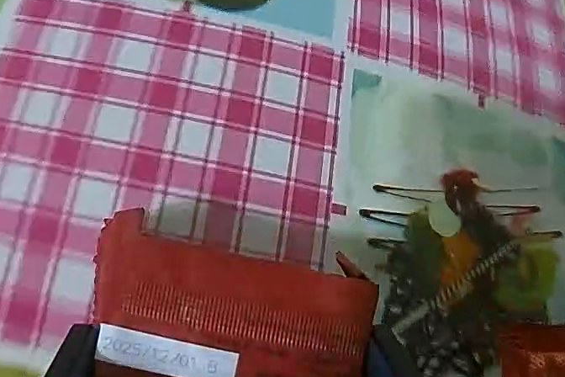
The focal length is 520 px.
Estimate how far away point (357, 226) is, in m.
0.166
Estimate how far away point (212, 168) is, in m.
0.164
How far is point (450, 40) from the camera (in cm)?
19.6
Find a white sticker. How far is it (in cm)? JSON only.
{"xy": [166, 359], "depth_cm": 10.7}
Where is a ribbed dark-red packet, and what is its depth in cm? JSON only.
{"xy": [238, 341], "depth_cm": 10.8}
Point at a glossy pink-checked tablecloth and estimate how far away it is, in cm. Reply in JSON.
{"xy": [162, 97], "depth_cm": 16.9}
